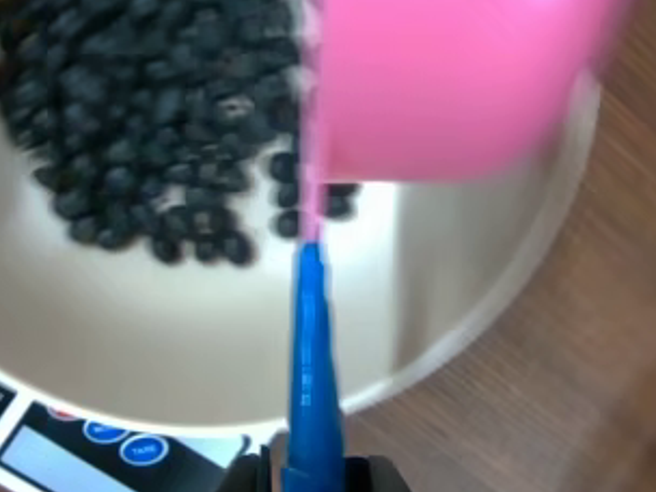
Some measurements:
estimated depth of the spot at pixel (x=149, y=372): 16.9 cm
further back: the spot at pixel (x=303, y=141) or the spot at pixel (x=652, y=471): the spot at pixel (x=652, y=471)
the spot at pixel (x=216, y=115) range from camera: 19.6 cm
range to the spot at pixel (x=193, y=210): 20.1 cm
